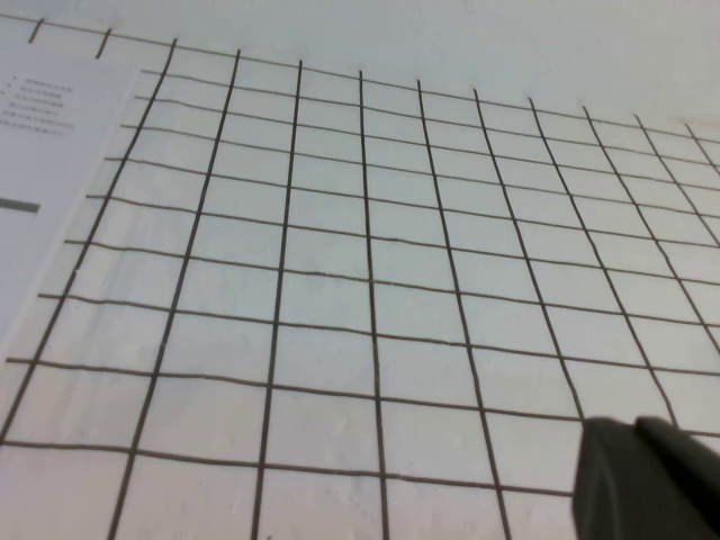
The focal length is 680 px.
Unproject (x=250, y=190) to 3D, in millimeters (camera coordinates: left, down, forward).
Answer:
(67, -59, 425)

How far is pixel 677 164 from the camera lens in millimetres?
588

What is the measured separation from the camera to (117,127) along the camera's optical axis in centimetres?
44.3

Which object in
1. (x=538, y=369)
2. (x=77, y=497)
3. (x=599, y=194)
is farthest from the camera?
(x=599, y=194)

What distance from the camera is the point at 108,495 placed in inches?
10.35

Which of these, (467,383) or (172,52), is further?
(172,52)

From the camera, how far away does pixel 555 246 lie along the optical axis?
0.455 m

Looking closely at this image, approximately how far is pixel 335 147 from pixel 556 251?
0.168 meters

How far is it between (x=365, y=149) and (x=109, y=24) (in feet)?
0.760

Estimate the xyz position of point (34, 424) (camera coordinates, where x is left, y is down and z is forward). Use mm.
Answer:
(130, 56, 277)

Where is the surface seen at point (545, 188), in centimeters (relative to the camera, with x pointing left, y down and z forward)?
(-13.9, -7.2, 50.9)

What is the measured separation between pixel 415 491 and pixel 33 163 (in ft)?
0.915

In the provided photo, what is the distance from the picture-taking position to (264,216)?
0.410 m

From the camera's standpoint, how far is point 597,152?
22.43 inches

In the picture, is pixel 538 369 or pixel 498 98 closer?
pixel 538 369

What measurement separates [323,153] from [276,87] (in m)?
0.091

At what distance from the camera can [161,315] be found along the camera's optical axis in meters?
0.334

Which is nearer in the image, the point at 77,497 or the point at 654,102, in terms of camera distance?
the point at 77,497

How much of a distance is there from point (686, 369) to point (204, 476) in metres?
0.276

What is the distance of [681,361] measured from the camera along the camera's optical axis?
395 millimetres

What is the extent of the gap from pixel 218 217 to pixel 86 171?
0.082m

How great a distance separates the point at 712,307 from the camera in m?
0.443

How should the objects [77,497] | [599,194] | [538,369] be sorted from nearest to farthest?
[77,497] → [538,369] → [599,194]
